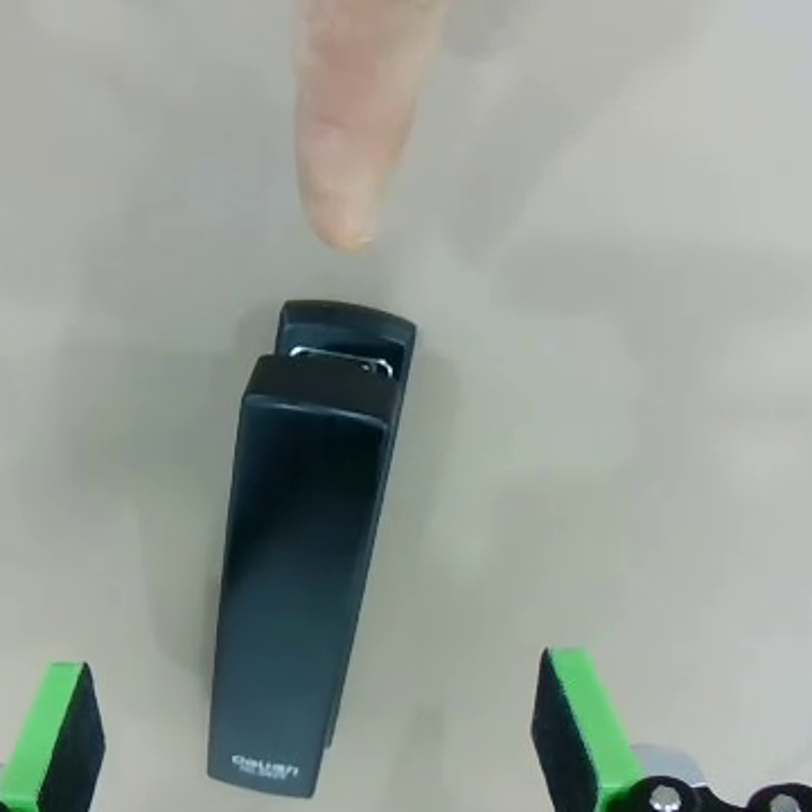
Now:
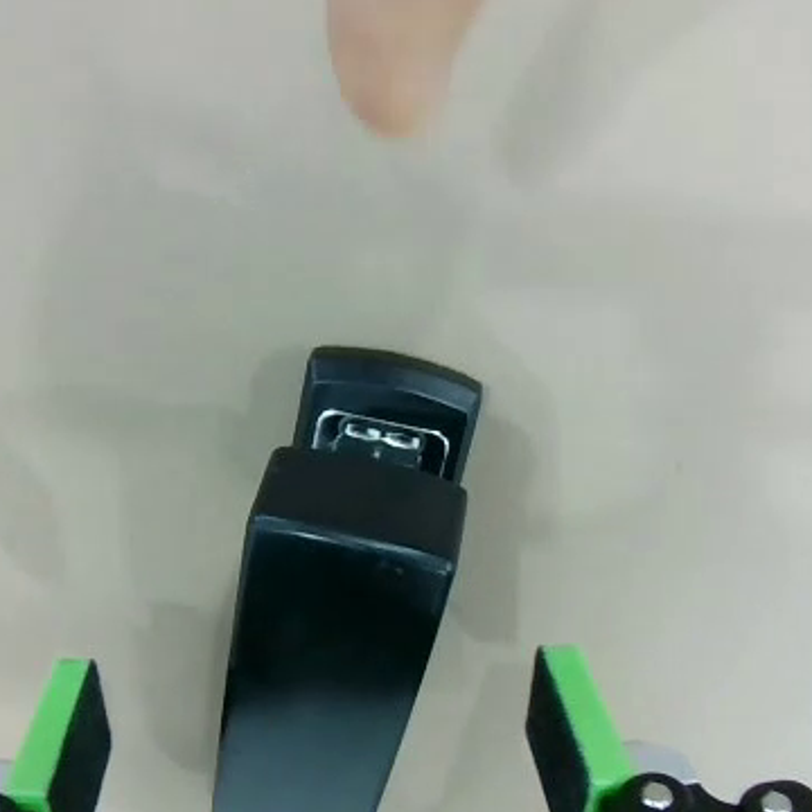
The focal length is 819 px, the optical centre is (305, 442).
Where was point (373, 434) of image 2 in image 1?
[333, 358]
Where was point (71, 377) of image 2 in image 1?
[90, 333]
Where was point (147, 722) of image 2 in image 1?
[152, 627]
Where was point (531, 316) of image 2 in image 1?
[449, 270]
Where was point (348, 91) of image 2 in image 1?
[304, 104]
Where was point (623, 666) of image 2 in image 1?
[545, 556]
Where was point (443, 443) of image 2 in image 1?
[387, 369]
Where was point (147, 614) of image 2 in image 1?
[152, 528]
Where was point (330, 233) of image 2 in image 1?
[293, 212]
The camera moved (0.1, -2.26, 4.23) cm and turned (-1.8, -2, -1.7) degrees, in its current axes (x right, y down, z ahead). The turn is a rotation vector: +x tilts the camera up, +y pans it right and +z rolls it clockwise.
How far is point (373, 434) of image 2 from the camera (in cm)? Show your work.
Same point in image 1: (333, 358)
Lens distortion: small
Without the rotation = (333, 358) rotated by (1.8, 2, 1.7) degrees = (365, 333)
Disparity in y = 333 - 434 = -101 px
Pixels from centre = 333 - 442 = -109 px
Depth = (focal length * move down - pixels from centre * move ahead) / disparity = (819 * (-2.26) - (-109) * 4.23) / (-101) = (-1850.94 - (-461.07)) / (-101) = -1389.87 / (-101) = 13.8 cm
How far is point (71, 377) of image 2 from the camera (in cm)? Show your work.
Same point in image 1: (90, 333)
Lens distortion: small
Without the rotation = (90, 333) rotated by (1.8, 2, 1.7) degrees = (123, 302)
Disparity in y = 302 - 377 = -75 px
Pixels from centre = 302 - 442 = -140 px
Depth = (focal length * move down - pixels from centre * move ahead) / disparity = (819 * (-2.26) - (-140) * 4.23) / (-75) = (-1850.94 - (-592.2)) / (-75) = -1258.74 / (-75) = 16.8 cm
